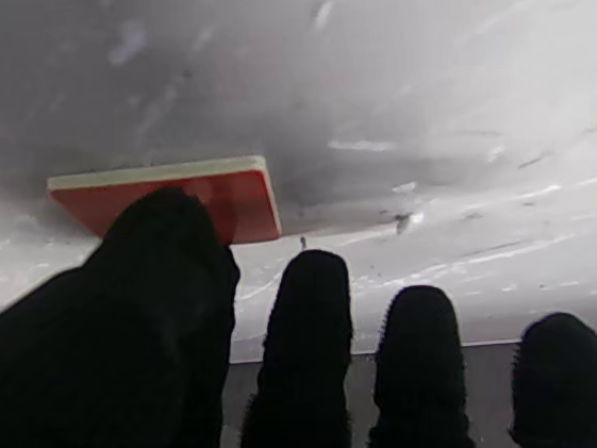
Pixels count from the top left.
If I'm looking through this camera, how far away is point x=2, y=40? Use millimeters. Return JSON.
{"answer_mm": 72}
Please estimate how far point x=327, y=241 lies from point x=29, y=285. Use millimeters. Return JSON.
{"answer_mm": 98}
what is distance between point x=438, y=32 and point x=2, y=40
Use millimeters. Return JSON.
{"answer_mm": 57}
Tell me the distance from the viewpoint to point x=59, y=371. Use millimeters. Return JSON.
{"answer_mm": 58}
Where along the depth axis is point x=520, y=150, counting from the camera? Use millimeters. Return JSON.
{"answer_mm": 120}
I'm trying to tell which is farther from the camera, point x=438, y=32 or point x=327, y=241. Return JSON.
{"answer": "point x=327, y=241"}
